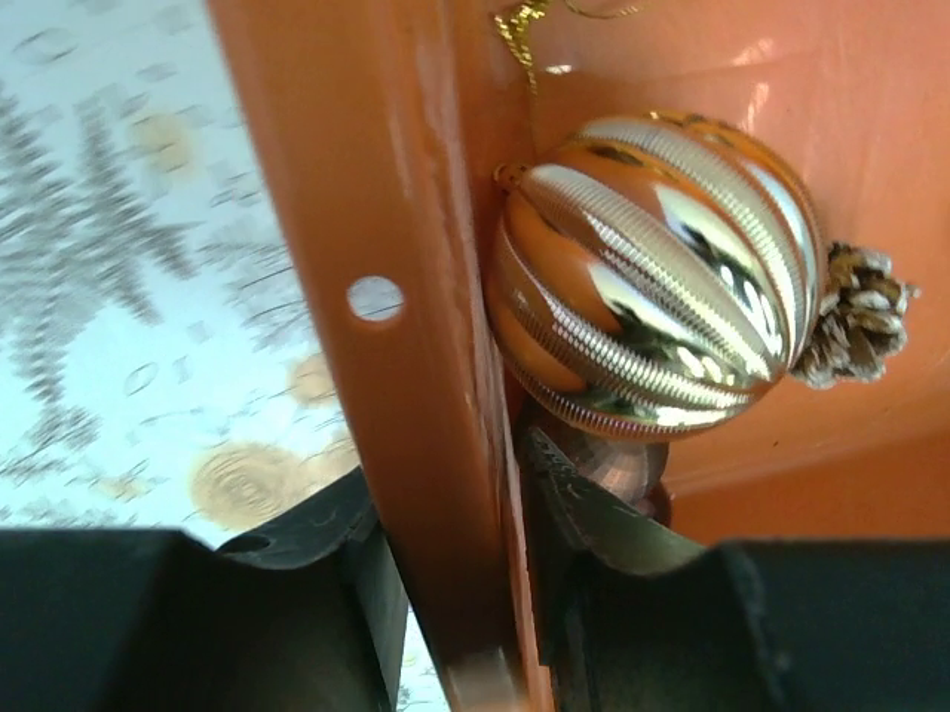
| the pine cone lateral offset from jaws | 11 cm right |
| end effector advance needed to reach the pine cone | 3 cm |
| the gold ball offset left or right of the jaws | 3 cm right |
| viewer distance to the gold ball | 11 cm |
